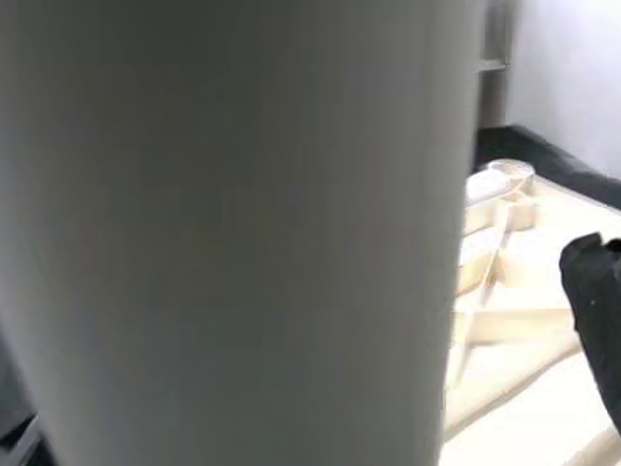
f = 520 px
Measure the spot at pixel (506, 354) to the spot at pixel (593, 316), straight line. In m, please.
0.328
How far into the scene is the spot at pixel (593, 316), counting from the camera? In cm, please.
8.5
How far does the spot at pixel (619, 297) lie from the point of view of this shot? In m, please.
0.079
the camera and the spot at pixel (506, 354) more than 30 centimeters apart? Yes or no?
yes
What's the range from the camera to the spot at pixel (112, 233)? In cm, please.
5.0
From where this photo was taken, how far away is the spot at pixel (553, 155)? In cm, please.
74.8
